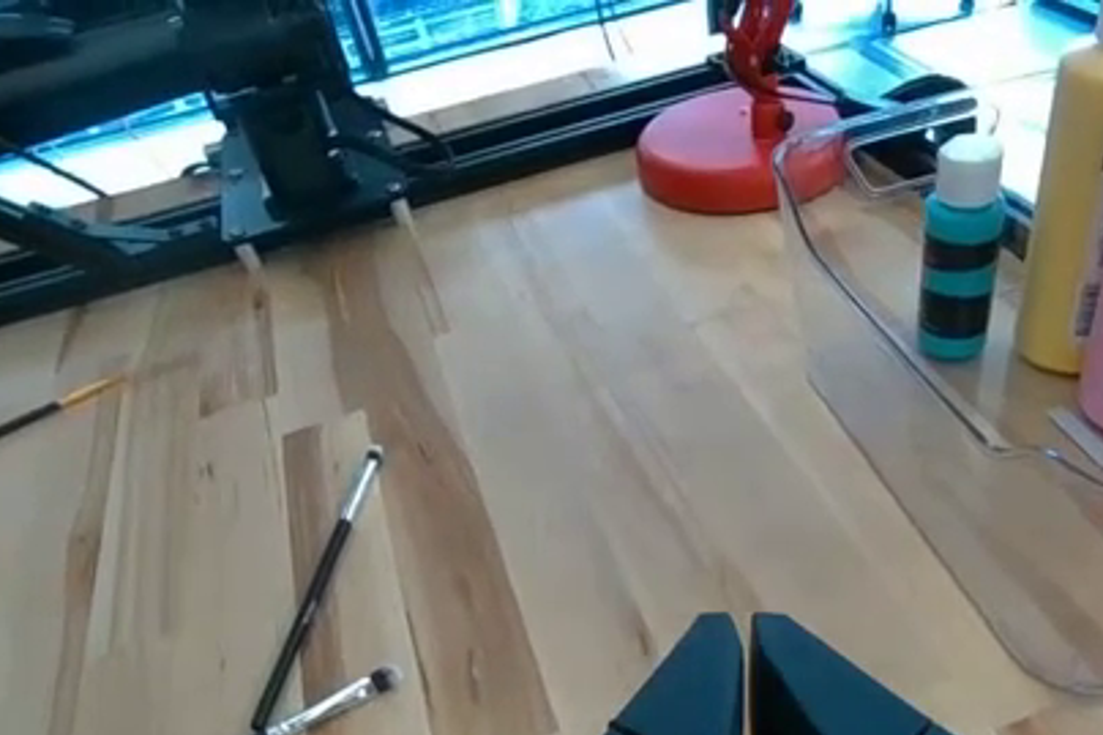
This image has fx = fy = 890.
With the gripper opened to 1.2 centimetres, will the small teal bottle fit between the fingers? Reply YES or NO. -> NO.
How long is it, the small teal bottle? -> Roughly 10 centimetres.
